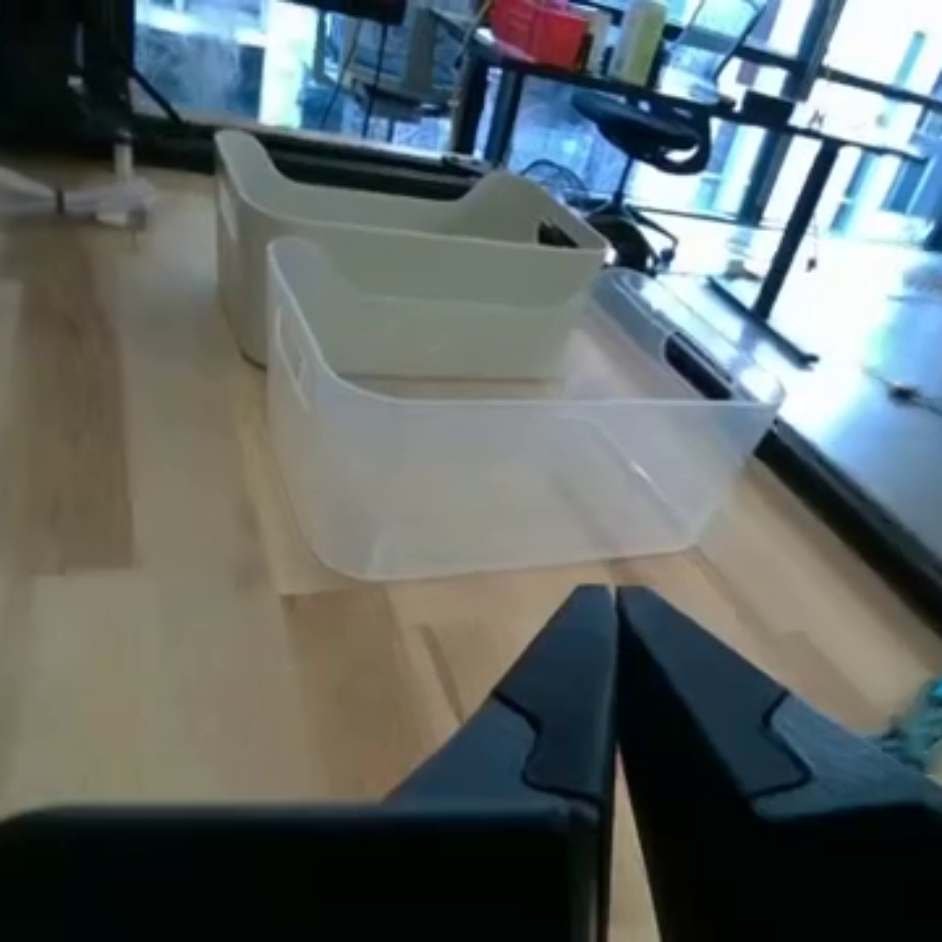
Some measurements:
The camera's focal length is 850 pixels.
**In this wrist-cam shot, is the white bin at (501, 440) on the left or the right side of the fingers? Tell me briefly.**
Should be left.

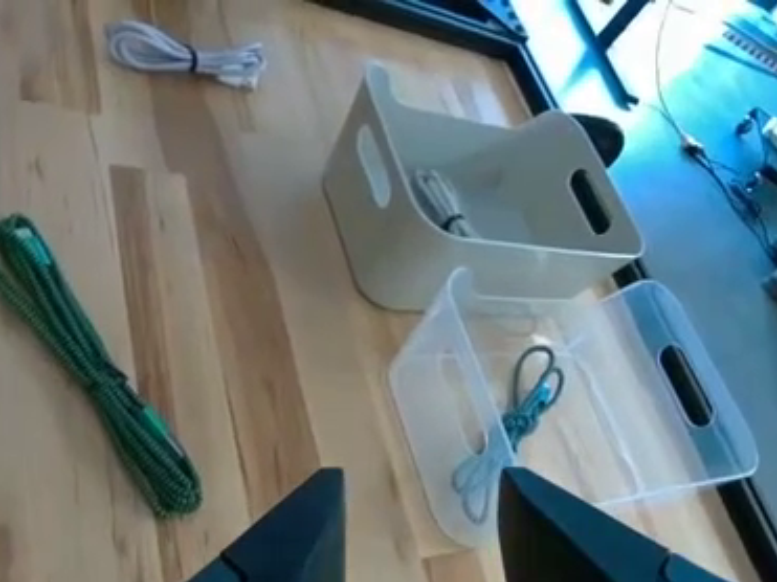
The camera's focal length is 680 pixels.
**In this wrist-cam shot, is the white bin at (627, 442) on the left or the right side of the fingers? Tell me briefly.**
Should be right.

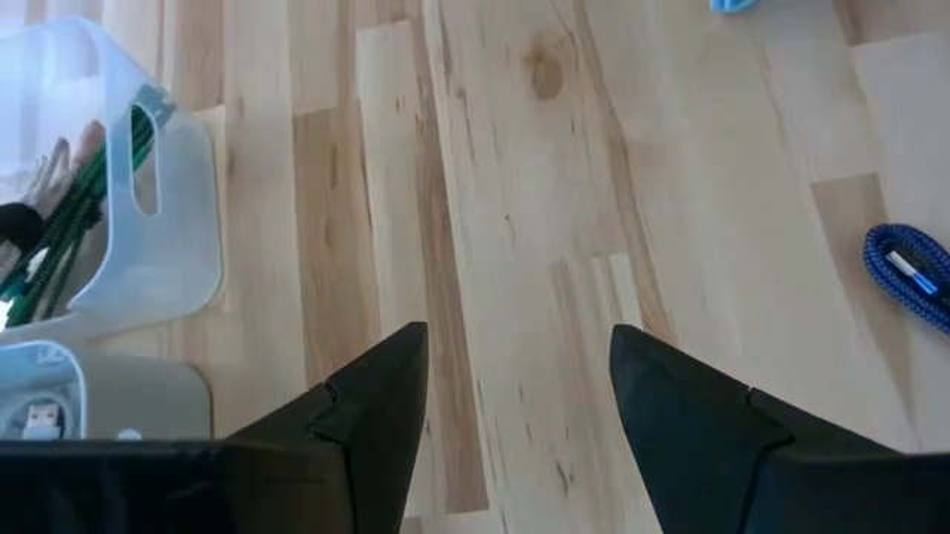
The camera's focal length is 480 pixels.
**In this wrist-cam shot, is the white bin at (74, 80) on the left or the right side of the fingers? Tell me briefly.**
Should be left.

